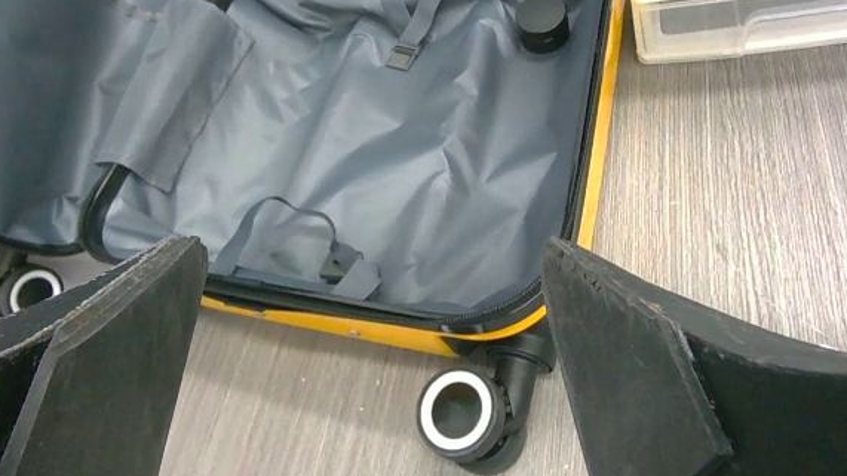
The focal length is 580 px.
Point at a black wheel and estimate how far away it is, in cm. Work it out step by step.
Location: (508, 450)
Edge pixels: (473, 472), (525, 440)
Apparent span = sqrt((525 - 473)**2 + (472 - 440)**2) = 61 px
Actual span ~ 3.8 cm
Distance from the camera = focal length * actual span / apparent span = 580 * 3.8 / 61 = 36.1 cm
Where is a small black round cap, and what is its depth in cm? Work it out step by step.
Location: (540, 14)
Edge pixels: (516, 22), (568, 22)
Apparent span = 568 - 516 = 52 px
Actual span ~ 4.6 cm
Distance from the camera = focal length * actual span / apparent span = 580 * 4.6 / 52 = 51.3 cm
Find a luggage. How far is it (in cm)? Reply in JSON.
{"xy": [333, 108], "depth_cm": 57.9}
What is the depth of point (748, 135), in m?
0.422
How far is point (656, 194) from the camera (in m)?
0.425
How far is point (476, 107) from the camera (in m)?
0.507
